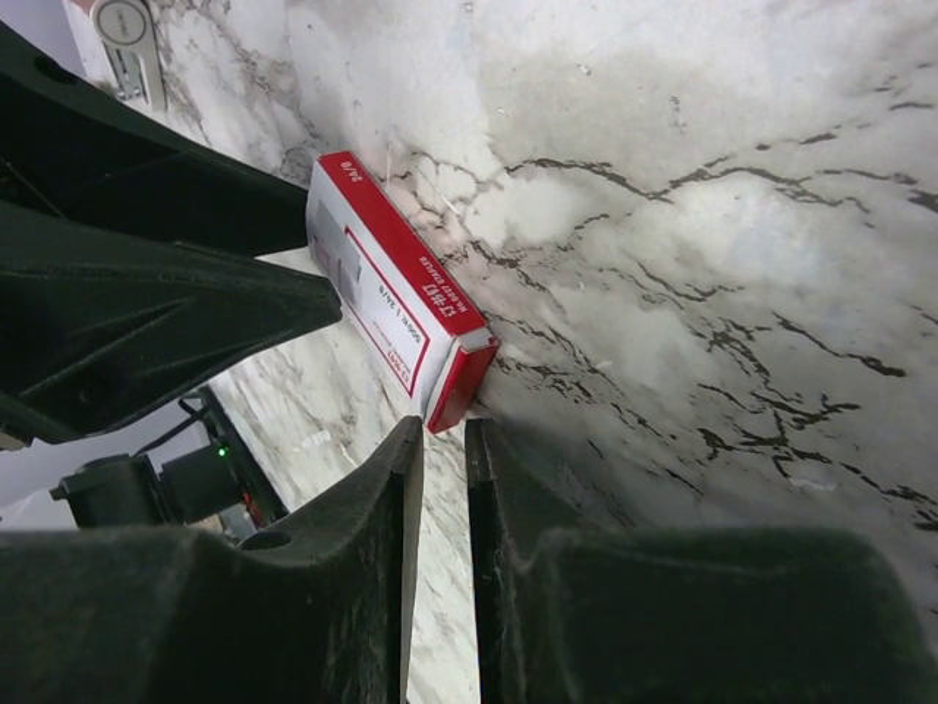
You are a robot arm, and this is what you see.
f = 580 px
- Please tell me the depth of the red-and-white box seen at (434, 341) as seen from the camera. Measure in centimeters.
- 13.5cm
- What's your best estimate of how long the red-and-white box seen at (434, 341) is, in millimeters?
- 76mm
